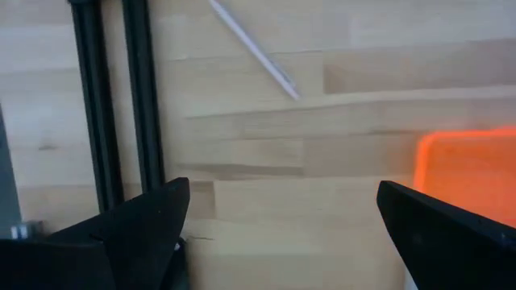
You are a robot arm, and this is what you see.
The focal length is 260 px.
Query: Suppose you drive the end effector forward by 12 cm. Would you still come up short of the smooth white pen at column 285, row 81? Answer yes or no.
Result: yes
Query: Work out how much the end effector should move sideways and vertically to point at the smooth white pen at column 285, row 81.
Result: right: 1.7 cm / up: 2.5 cm
